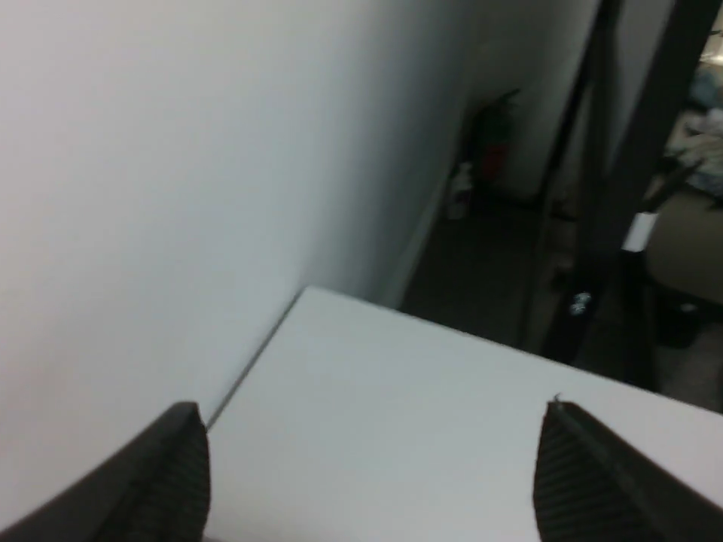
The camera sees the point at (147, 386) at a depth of 504 mm.
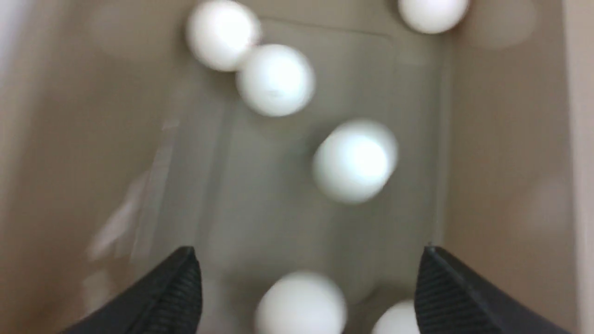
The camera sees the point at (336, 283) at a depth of 227 mm.
